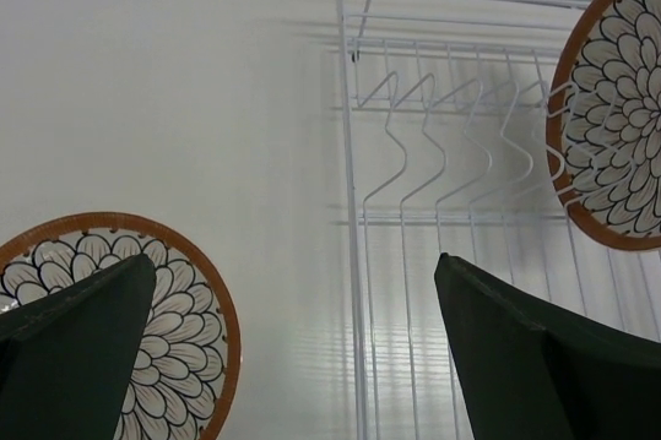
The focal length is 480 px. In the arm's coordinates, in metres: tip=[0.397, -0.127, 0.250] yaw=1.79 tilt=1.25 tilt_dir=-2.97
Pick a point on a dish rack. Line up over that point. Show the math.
Dish rack: at (407, 175)
Going straight down, the gripper lands at: (261, 341)
Gap right in the picture ≈ 0.127 m
Gap up in the picture ≈ 0.145 m
Picture right, in the arm's axes = (cos(yaw), sin(yaw)) = (cos(1.79), sin(1.79)) = (-0.217, 0.976)
Picture up, in the arm's axes = (-sin(yaw), cos(yaw)) = (-0.976, -0.217)
Move = gap right * picture right + gap up * picture up = 0.127 * (-0.217, 0.976) + 0.145 * (-0.976, -0.217) = (-0.169, 0.092) m
Target = tip + move = (0.397, -0.127) + (-0.169, 0.092) = (0.228, -0.035) m
Length of the move = sqrt((-0.169)^2 + 0.092^2) = 0.192 m
Lined up to begin with (within 0.02 m)? 0.192 >= 0.02, so no
